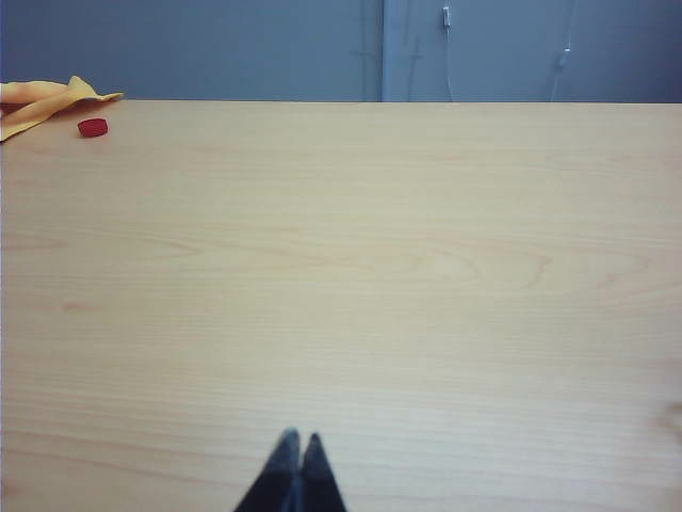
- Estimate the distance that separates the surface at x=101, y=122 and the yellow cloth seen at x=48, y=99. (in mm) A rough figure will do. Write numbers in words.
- One hundred millimetres.
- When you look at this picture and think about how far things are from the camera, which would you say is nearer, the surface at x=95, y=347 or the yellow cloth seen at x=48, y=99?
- The surface at x=95, y=347.
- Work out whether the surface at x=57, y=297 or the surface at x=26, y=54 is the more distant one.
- The surface at x=26, y=54.
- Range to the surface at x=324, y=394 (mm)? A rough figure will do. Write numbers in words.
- Two hundred sixty-five millimetres.
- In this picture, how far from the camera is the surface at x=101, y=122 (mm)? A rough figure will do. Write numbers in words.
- Six hundred seven millimetres.
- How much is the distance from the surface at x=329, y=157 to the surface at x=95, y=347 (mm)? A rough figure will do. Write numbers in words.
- Three hundred eleven millimetres.
